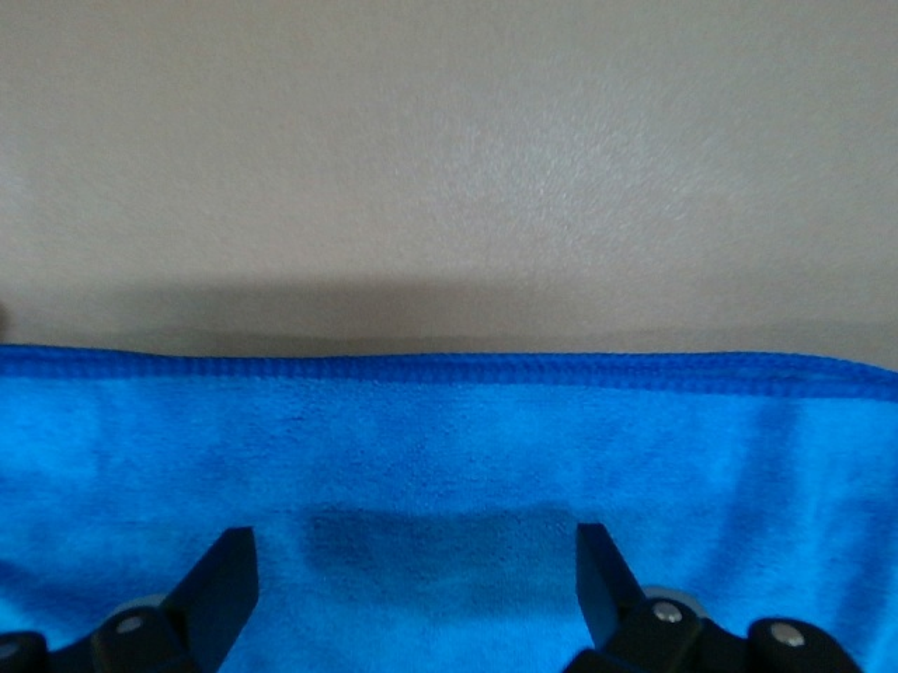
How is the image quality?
Slightly soft and grainy, dim at the top
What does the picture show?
A bright blue cloth with a darker blue stitched edge lies on a plain beige-grey surface, with two black gripper fingers over it.
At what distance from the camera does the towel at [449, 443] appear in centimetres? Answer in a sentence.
The range from the camera to the towel at [449, 443] is 15.6 centimetres.
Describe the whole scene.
A soft blue cloth fills the lower part of the view, its hemmed edge running across the photo. Beyond it is a smooth beige-grey surface with a faint sheen and a shadow along the cloth's edge. Two black gripper fingers with metal screws reach in from the bottom corners.
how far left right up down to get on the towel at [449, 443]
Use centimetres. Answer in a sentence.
Aiming the tool tip at the towel at [449, 443] without moving forward requires 1.0 centimetres to the right and 3.0 centimetres up.
